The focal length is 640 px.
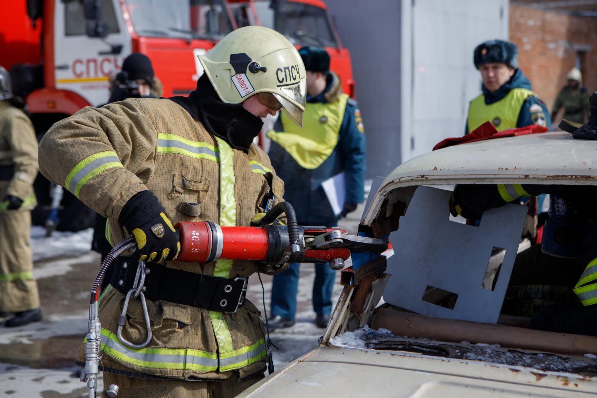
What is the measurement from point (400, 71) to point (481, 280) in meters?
6.97

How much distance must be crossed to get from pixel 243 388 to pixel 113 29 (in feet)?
16.6

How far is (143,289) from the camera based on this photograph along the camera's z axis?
1.97m

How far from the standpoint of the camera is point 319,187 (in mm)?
4297

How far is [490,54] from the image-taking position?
4.35 m

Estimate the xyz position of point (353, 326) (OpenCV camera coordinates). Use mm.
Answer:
(187, 436, 2184)

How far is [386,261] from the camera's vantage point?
2346 mm

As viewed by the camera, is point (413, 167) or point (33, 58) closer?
point (413, 167)

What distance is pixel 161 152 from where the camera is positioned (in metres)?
1.97

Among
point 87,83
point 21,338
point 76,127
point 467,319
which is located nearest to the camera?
point 76,127

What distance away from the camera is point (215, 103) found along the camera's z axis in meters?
2.09

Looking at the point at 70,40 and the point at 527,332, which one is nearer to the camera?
the point at 527,332

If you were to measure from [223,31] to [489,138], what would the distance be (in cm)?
507

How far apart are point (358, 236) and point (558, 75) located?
57.6ft

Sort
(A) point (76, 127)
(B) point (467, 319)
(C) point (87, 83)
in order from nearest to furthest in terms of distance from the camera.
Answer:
(A) point (76, 127)
(B) point (467, 319)
(C) point (87, 83)

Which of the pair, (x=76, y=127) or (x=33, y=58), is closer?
(x=76, y=127)

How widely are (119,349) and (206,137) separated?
0.72m

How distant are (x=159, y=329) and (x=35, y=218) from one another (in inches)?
255

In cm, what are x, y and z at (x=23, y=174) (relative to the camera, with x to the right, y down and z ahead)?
(-190, -17, 440)

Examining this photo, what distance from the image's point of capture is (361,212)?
8.66m

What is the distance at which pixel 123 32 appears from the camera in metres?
6.25

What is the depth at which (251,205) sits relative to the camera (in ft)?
7.05

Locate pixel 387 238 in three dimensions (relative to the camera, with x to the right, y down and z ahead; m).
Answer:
(0.32, 0.14, 2.26)
